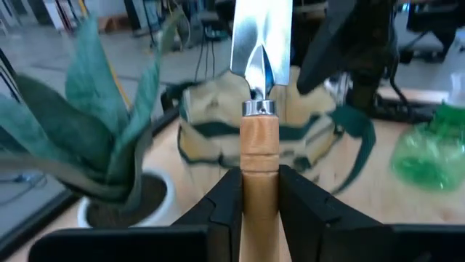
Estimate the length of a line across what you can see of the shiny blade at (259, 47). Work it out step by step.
Real size ≈ 2.4 cm
Edges: (232, 47), (290, 49)
Size in the image = √((290 − 232)² + (49 − 47)²) = 58 px
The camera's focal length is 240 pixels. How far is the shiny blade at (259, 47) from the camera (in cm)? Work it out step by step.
Distance from the camera = focal length × real size ÷ size in the image = 240 × 2.4 ÷ 58 = 9.9 cm
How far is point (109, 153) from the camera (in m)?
0.199
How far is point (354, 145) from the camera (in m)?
0.404
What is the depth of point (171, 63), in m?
3.666
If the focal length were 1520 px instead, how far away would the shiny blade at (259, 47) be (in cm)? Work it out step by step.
Distance from the camera = focal length × real size ÷ size in the image = 1520 × 2.4 ÷ 58 = 62.9 cm
